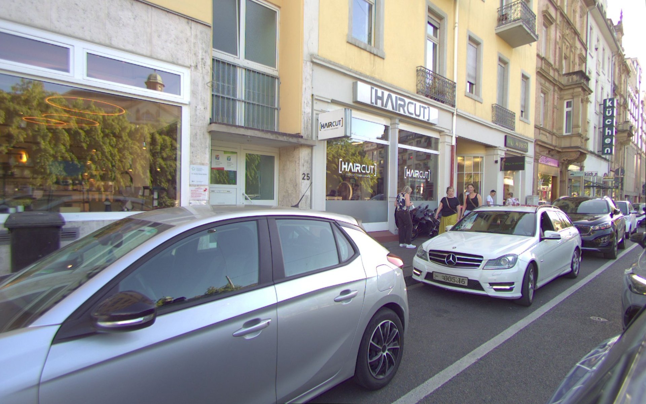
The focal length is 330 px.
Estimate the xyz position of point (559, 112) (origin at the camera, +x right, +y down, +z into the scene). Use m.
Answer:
(15.10, -5.15, 20.97)

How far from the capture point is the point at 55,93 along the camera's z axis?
5662 millimetres

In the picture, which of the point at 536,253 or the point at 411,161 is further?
the point at 411,161

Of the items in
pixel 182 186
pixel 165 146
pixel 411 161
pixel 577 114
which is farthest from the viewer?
pixel 577 114

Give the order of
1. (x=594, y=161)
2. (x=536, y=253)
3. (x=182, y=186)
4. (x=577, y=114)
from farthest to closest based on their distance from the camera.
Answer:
(x=594, y=161) > (x=577, y=114) > (x=182, y=186) > (x=536, y=253)

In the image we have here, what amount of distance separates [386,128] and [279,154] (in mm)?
3772

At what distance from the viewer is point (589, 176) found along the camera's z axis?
26633mm

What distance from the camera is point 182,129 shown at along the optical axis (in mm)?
6025

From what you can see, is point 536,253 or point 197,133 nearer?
point 536,253

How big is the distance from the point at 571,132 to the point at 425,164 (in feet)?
42.8

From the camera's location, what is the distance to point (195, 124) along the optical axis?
6081mm

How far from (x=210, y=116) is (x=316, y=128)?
2.63 m

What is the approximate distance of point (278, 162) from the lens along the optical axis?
8.33 metres

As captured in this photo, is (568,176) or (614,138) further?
(614,138)

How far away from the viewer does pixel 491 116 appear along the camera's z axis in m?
14.4

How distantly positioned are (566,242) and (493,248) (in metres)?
2.22

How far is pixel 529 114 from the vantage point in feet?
57.7

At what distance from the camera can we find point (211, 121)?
706cm

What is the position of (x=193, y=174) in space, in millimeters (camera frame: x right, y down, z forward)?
(-2284, -423, 6118)

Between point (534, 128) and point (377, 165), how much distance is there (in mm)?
13127

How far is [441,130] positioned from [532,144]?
9.08 metres

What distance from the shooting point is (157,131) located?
767cm

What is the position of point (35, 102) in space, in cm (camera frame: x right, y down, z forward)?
(-899, -293, 1059)
